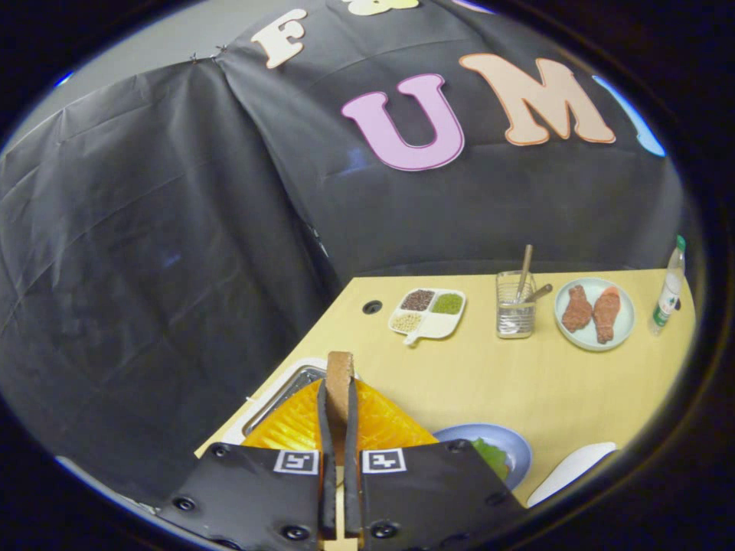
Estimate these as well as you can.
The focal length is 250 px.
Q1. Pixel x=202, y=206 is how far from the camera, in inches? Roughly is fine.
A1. 24

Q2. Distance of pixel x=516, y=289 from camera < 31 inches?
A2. Yes

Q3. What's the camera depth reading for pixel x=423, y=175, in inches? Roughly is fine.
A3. 24

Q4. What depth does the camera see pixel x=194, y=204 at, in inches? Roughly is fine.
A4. 24

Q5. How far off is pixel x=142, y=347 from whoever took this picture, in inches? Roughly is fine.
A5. 18

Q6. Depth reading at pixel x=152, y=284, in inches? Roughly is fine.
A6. 20

